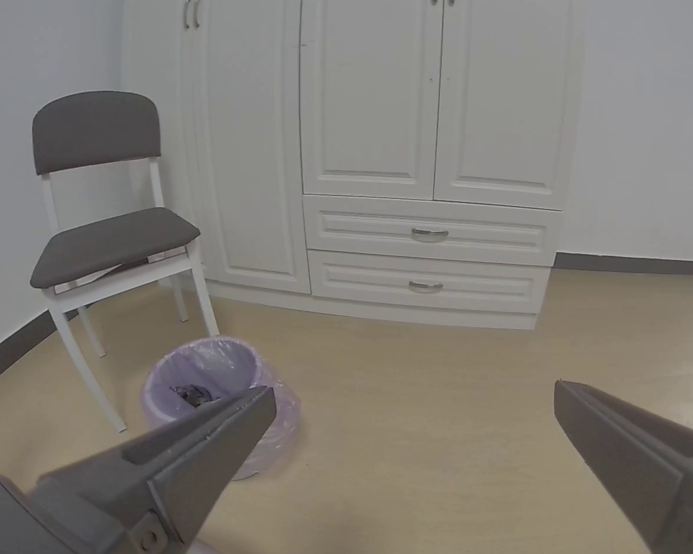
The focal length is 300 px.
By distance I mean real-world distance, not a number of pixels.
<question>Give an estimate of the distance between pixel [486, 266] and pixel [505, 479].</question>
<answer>59.1 cm</answer>
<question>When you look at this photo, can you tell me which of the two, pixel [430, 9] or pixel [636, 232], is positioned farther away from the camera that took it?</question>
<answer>Pixel [636, 232]</answer>
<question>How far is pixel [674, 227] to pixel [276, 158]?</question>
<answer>193.3 cm</answer>
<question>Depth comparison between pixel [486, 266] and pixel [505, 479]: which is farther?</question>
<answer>Pixel [486, 266]</answer>
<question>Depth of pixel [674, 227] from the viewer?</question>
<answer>100.7 cm</answer>
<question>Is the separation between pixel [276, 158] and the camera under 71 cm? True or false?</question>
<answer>False</answer>
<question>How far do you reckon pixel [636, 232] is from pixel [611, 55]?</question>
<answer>89.6 cm</answer>
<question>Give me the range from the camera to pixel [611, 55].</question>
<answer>77.8 cm</answer>
